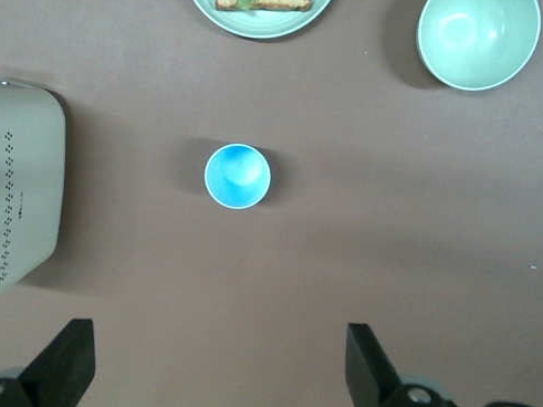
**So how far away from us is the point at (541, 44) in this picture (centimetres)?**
~54.3 cm

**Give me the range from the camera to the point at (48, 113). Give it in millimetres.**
~503 mm

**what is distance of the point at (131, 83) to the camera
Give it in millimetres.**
~551 mm

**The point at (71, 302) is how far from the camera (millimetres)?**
~629 mm

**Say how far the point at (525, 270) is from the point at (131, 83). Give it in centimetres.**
~59.9 cm

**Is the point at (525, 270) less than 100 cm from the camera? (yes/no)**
yes

